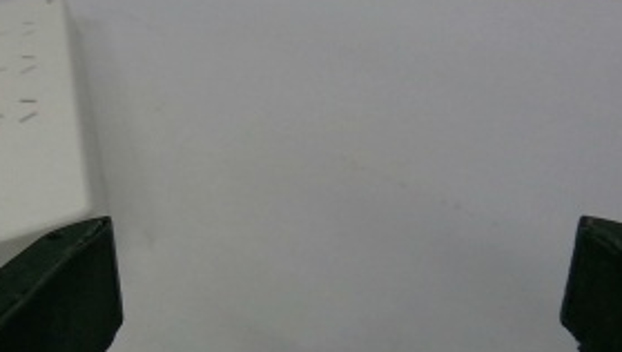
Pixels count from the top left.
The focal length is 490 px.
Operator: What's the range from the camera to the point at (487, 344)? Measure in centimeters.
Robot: 14.5 centimeters.
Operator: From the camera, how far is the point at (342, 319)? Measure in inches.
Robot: 6.0 inches.
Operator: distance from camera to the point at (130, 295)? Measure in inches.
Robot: 6.4 inches.
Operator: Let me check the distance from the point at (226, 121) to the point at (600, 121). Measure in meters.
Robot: 0.174 meters.
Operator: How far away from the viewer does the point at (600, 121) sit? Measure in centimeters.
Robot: 22.5 centimeters.
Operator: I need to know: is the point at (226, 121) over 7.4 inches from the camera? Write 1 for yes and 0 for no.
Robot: 1
